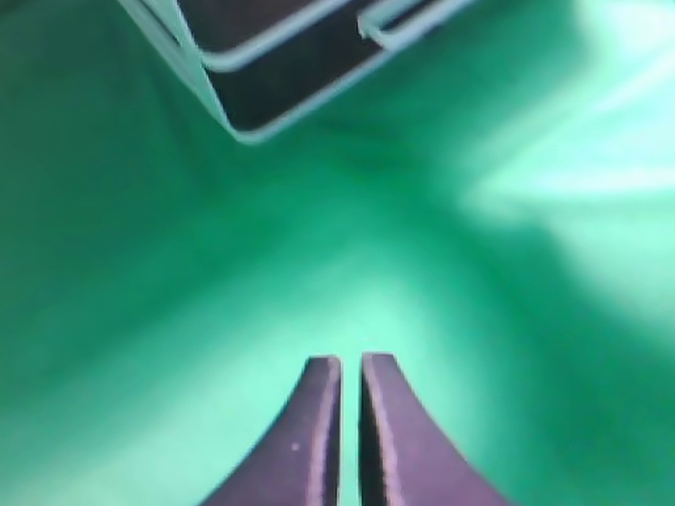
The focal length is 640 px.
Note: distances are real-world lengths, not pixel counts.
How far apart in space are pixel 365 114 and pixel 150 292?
219 millimetres

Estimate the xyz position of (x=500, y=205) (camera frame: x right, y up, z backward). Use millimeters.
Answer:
(121, 36, -479)

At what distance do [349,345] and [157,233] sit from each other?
17.1cm

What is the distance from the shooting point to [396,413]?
0.094 metres

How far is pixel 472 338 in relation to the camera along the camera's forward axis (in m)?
0.442

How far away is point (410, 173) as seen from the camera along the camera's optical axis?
0.497 metres

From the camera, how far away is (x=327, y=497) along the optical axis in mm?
77

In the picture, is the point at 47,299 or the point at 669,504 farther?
the point at 47,299

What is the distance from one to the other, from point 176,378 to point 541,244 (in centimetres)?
27.4

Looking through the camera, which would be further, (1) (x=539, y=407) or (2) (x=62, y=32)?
(2) (x=62, y=32)

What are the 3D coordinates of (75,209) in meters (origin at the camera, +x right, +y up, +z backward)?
(-0.204, 0.034, -0.505)

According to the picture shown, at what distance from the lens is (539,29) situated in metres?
0.540

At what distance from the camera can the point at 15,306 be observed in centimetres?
47.5

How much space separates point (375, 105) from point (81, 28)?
0.909 ft

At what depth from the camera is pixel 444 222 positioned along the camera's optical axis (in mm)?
478

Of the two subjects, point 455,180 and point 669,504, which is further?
point 455,180

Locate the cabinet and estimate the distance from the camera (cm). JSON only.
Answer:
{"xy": [250, 60], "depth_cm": 44.4}

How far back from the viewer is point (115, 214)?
0.501 metres
